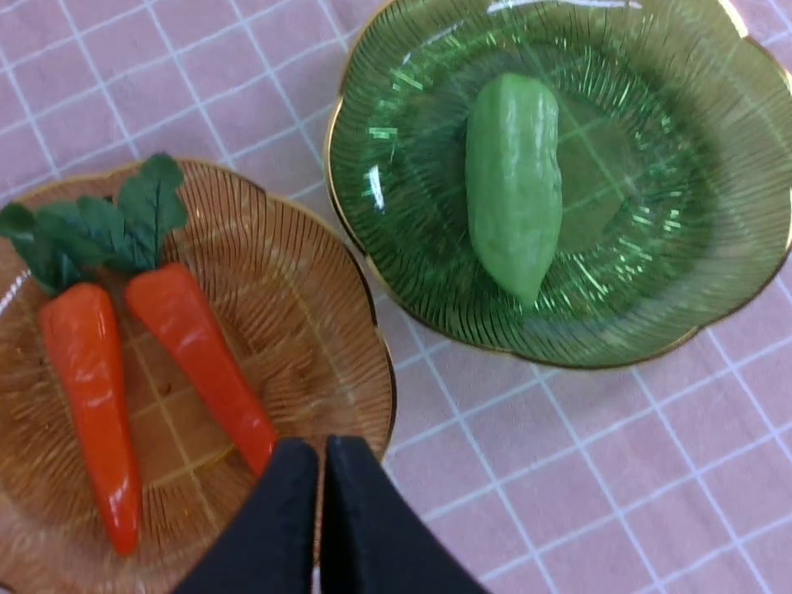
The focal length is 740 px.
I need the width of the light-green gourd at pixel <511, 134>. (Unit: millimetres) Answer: 48 mm
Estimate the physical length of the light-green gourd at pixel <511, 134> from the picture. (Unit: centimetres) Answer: 12.1 cm
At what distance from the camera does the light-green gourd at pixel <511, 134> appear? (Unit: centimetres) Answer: 38.7 cm
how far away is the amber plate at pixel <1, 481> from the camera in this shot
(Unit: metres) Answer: 0.397 m
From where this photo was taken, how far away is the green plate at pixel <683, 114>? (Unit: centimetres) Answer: 42.9 cm
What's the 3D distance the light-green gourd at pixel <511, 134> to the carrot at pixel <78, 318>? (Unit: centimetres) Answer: 24.2 cm
